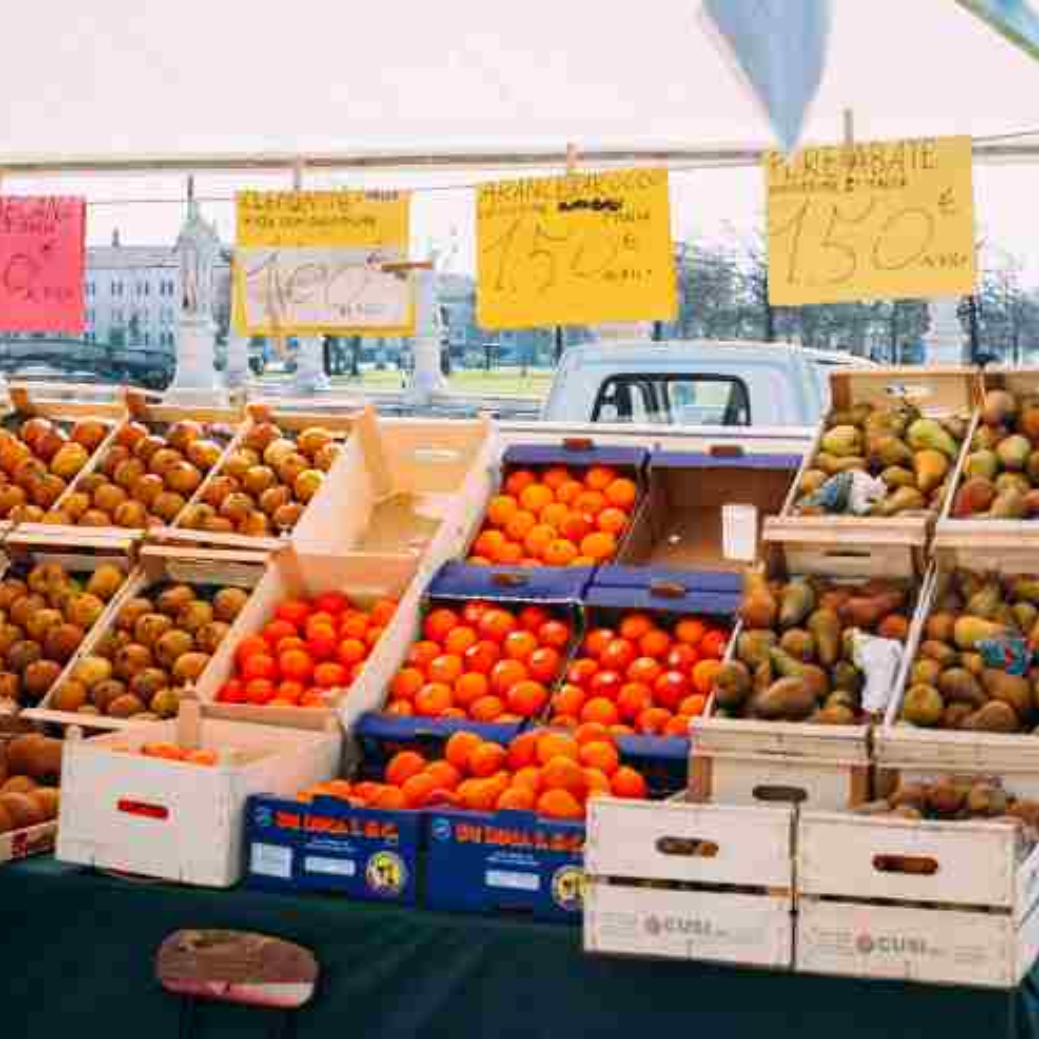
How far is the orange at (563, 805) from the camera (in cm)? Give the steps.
Endpoints: (536, 802), (583, 806)
Actual size ≈ 10.3 cm
Size in pixels = √((583 - 536)² + (806 - 802)²) = 47 px
Focal length ≈ 1630 px
Depth = focal length · actual size / size in pixels = 1630 · 10.3 / 47 = 357.2 cm
